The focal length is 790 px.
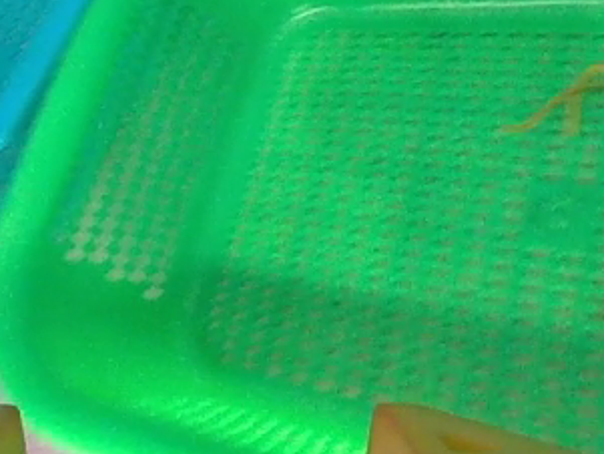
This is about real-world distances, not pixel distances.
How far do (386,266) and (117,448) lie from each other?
14.0 cm

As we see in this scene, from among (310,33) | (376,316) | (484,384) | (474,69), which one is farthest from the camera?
(310,33)

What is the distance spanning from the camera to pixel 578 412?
292 millimetres

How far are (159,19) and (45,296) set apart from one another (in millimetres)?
133

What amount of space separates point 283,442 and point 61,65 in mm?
175

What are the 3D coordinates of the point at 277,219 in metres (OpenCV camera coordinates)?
(-0.012, -0.004, 0.363)

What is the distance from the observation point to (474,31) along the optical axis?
361 millimetres

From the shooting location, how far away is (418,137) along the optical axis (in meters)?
0.353

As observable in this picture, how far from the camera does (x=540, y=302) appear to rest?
30.9 centimetres

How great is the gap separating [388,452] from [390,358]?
0.235 m

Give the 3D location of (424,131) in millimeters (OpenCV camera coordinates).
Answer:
(52, -42, 353)

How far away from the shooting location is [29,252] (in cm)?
29.6

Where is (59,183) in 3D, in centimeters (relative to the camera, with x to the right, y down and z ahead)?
(-9.8, -1.7, 30.7)

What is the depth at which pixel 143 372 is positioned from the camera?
0.315m

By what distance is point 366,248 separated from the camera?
0.343 meters

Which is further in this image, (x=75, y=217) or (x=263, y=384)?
(x=263, y=384)

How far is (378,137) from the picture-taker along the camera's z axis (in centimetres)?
36.0

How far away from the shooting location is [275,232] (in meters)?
0.362

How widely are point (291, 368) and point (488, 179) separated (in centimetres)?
11.2

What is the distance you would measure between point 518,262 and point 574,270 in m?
0.020

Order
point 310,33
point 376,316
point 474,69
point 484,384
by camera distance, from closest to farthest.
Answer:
point 484,384, point 376,316, point 474,69, point 310,33

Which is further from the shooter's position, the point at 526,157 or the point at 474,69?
the point at 474,69
